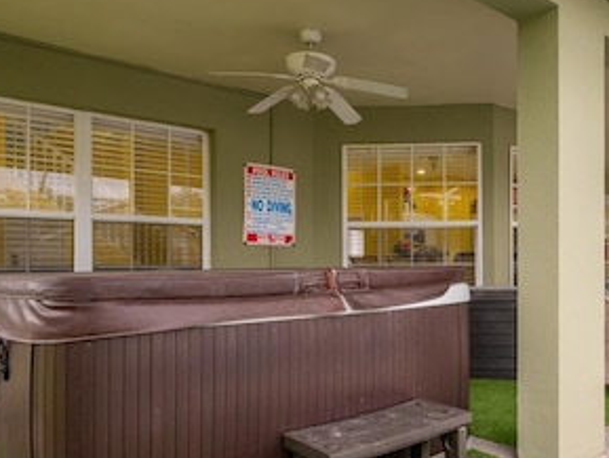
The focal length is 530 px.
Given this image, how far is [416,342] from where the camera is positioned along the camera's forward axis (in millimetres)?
2834

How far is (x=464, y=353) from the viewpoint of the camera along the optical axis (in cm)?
307

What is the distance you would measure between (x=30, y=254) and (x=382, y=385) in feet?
11.6

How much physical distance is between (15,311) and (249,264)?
3.72 m

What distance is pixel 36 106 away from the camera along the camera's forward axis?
5021mm

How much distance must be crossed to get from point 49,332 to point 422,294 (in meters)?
1.77

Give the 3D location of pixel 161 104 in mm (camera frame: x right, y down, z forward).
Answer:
(-1244, -1133, 5446)

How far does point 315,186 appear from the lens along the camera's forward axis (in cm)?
633

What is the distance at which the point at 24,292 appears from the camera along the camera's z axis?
211 centimetres

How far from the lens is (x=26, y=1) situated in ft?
13.6

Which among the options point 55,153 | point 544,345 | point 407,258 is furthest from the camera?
point 407,258

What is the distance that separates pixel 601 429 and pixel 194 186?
4363mm

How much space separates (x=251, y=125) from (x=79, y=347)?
13.7 feet

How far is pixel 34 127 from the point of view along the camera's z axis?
5.04m

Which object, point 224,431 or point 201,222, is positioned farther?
point 201,222

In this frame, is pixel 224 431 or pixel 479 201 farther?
pixel 479 201

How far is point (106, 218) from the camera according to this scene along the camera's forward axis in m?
5.29

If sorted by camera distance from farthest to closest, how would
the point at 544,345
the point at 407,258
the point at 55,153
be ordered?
the point at 407,258
the point at 55,153
the point at 544,345

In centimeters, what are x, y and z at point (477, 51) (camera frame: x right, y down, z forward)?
(149, -148, 438)

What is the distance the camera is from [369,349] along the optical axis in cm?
265

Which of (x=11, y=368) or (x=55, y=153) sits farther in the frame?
(x=55, y=153)

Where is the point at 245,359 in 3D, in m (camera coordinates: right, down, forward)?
(-0.22, 0.56, 2.31)

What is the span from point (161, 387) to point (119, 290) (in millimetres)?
399
